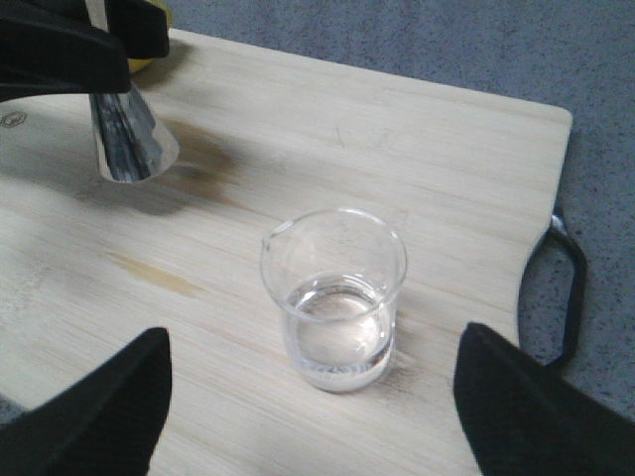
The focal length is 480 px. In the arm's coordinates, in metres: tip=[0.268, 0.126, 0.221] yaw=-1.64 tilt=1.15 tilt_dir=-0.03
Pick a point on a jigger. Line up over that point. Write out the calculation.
Jigger: at (137, 148)
Where the gripper would land: (346, 475)
Error right in the picture ≈ -0.090 m
Error up in the picture ≈ 0.138 m
Picture right, in the arm's axes = (cos(yaw), sin(yaw)) = (cos(-1.64), sin(-1.64)) = (-0.069, -0.998)
Picture up, in the arm's axes = (-sin(yaw), cos(yaw)) = (0.998, -0.069)
Move = error right × picture right + error up × picture up = -0.090 × (-0.069, -0.998) + 0.138 × (0.998, -0.069) = (0.144, 0.080) m
Goal = tip + move = (0.268, 0.126) + (0.144, 0.080) = (0.412, 0.206) m
Length of the move = √(0.144² + 0.080²) = 0.165 m
Lined up before moving (within 0.02 m)? 0.165 ≥ 0.02, so no
